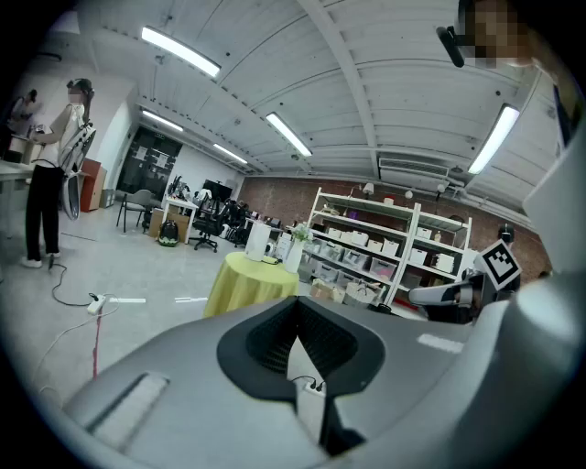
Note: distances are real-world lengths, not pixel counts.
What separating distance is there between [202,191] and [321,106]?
12.209ft

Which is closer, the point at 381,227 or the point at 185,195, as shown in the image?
the point at 381,227

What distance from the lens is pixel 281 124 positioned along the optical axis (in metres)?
1.893

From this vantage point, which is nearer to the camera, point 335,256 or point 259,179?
point 335,256

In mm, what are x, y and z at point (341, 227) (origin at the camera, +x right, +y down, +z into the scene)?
(1100, -87, 3125)

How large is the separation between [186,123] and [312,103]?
346.4 cm

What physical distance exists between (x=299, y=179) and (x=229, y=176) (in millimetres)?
3087

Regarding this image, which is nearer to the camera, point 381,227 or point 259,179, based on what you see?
point 381,227

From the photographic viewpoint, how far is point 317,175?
3.796 m

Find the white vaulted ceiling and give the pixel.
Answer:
(366, 82)

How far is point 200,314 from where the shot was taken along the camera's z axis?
3.158 ft

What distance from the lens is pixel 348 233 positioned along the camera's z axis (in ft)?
8.333

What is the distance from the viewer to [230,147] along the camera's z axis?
12.243 ft

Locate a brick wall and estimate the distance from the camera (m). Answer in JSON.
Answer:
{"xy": [274, 194], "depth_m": 4.722}

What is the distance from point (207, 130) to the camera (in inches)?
120.61

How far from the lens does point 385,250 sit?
207.7 cm

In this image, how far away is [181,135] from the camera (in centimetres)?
318.6

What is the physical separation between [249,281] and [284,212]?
378.9 centimetres

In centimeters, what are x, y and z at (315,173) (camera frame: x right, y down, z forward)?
(63.0, -169.8, 385.1)
